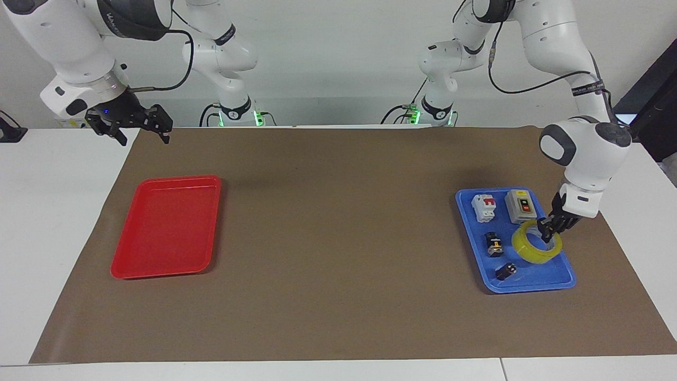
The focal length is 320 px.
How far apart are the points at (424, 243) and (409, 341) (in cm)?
28.1
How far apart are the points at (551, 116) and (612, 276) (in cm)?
150.3
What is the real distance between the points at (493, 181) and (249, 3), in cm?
128.1
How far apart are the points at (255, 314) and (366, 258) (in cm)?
33.5
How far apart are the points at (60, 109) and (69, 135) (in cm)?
85.4
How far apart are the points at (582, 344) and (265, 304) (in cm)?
81.0
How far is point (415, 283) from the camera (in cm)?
89.5
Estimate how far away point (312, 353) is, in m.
0.79
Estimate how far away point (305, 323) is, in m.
0.83
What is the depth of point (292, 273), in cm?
90.4
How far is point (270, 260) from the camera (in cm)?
92.4
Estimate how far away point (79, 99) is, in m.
0.54
